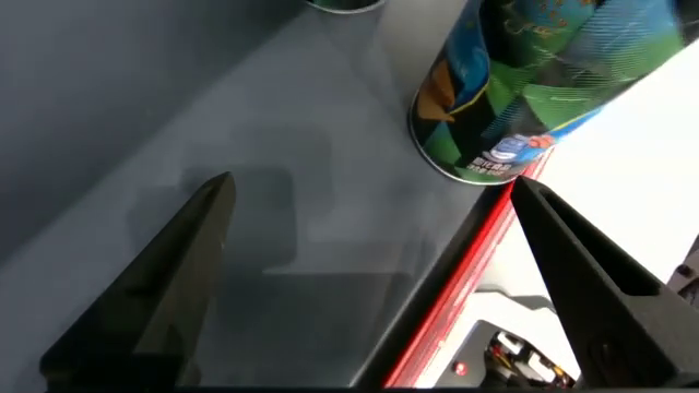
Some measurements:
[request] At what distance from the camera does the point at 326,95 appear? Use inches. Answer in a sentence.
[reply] The point at 326,95 sits 7.6in from the camera.
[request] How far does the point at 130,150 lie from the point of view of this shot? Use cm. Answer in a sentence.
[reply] The distance from the camera to the point at 130,150 is 17.3cm.
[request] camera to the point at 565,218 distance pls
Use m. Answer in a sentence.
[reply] Relative to the camera, the point at 565,218 sits at a depth of 0.105m.
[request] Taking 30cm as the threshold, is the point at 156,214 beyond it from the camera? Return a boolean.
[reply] False
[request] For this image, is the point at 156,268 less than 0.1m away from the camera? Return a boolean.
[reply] True
